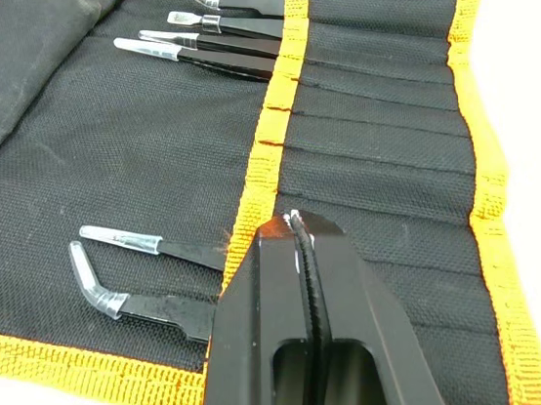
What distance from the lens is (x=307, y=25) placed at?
0.153m

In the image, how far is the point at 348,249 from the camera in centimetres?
7.6

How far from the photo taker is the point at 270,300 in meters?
0.062

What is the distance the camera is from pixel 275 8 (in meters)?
0.156

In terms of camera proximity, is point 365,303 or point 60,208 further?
point 60,208

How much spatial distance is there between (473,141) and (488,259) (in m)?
0.040

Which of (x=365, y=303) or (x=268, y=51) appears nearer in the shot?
(x=365, y=303)

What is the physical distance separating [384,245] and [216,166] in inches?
2.22

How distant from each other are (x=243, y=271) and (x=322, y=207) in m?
0.050

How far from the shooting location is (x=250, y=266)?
0.233 feet

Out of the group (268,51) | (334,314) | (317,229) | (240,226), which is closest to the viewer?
(334,314)

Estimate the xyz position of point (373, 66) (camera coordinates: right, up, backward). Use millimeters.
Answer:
(39, 52, -147)

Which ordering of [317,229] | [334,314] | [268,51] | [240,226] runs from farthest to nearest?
1. [268,51]
2. [240,226]
3. [317,229]
4. [334,314]

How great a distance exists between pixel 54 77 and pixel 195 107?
2.25 inches

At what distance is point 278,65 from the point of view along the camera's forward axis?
0.147 meters

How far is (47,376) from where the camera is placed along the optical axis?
0.280 ft

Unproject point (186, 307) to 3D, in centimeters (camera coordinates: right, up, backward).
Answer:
(-2.1, -2.6, -9.6)

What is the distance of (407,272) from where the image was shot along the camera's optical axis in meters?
0.104

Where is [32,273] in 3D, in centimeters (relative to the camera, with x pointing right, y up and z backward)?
(-6.4, -1.9, -10.1)

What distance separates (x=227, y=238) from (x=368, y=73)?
8.6 cm

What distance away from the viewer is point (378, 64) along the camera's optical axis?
14.7 centimetres

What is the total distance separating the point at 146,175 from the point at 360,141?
0.071m

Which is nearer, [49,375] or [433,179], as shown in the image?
[49,375]
